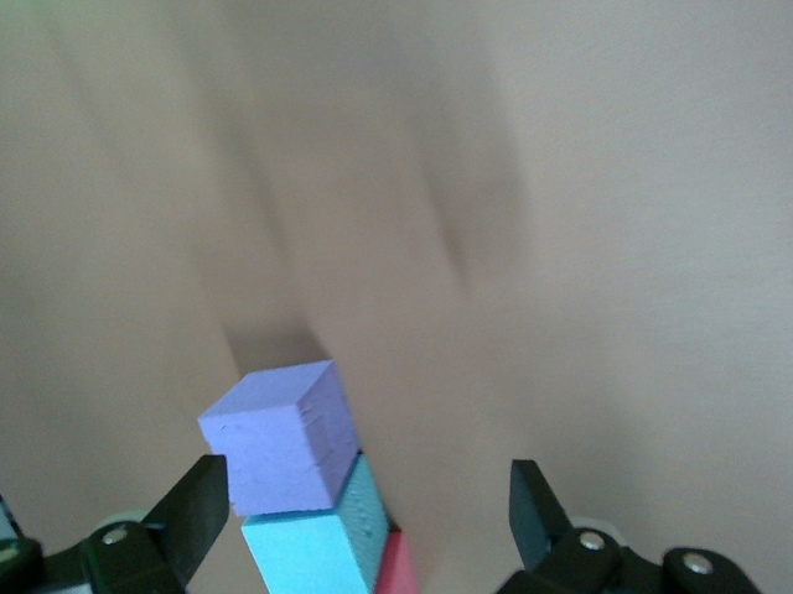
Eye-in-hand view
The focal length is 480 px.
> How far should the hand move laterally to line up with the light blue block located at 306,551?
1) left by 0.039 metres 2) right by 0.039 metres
1
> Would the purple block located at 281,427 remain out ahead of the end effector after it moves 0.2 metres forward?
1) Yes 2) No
2
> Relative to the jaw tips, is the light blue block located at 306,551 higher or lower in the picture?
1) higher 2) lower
2
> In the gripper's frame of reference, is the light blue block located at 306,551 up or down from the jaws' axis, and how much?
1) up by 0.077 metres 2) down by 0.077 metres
2
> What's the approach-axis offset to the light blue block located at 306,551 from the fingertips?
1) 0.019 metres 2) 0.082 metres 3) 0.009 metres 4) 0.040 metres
2
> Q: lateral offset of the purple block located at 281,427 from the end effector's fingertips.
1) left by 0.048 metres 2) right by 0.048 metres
1
